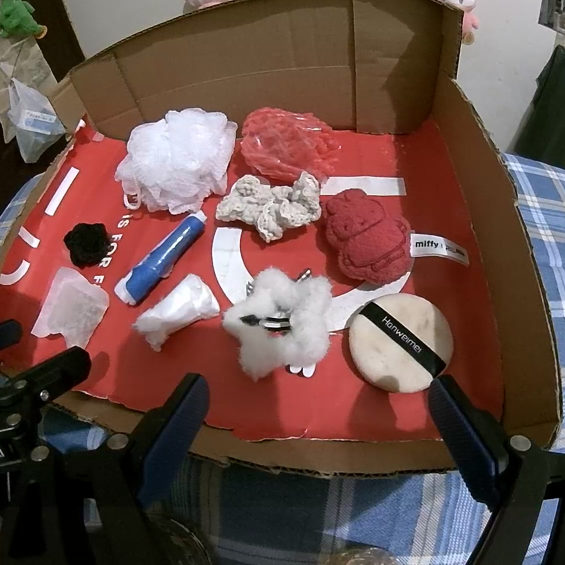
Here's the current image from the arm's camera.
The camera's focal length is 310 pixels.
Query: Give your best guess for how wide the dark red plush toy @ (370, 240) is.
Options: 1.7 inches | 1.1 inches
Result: 1.7 inches
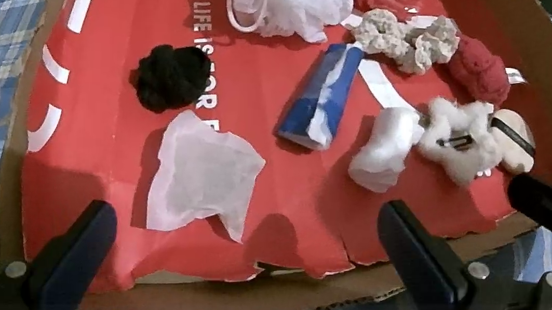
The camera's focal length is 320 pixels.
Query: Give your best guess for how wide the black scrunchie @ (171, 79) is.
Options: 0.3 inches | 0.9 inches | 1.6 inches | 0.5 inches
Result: 1.6 inches
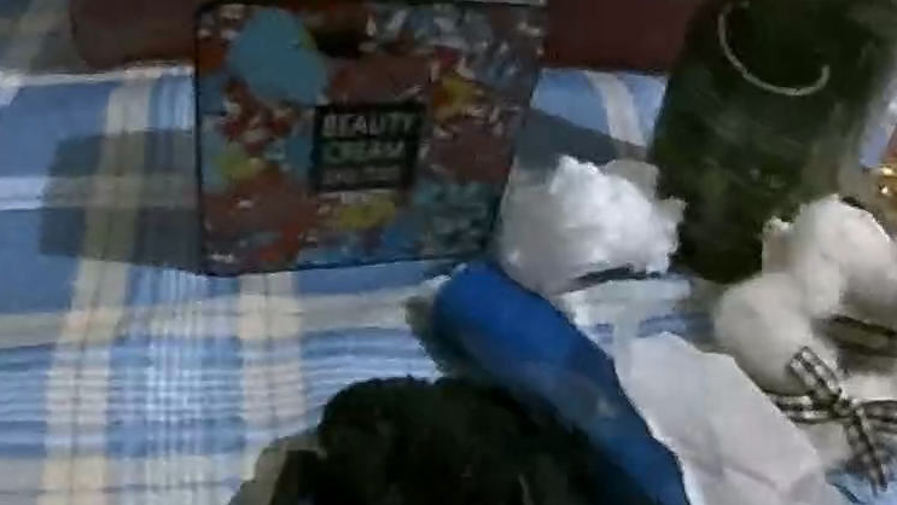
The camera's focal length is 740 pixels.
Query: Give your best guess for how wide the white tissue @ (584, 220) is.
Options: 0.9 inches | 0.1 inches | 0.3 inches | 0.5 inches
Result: 0.9 inches
